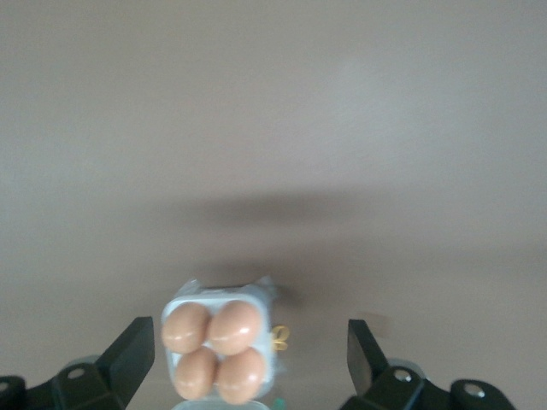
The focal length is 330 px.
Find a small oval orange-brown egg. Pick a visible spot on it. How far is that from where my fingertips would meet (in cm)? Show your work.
Where the fingertips would meet: at (253, 326), depth ~ 16.4 cm
Small oval orange-brown egg: at (185, 326), depth ~ 28.5 cm
Ahead = object depth - fingertip depth = 28.5 - 16.4 = 12.1 cm
Right of the fingertips ~ -6.7 cm
Down from the fingertips ~ 4.4 cm
Total distance = sqrt(ahead**2 + right**2 + down**2) = sqrt(12.1**2 + (-6.7)**2 + 4.4**2) = 14.5 cm
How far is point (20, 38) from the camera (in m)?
0.341
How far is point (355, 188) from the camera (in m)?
0.311
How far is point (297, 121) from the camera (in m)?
0.312
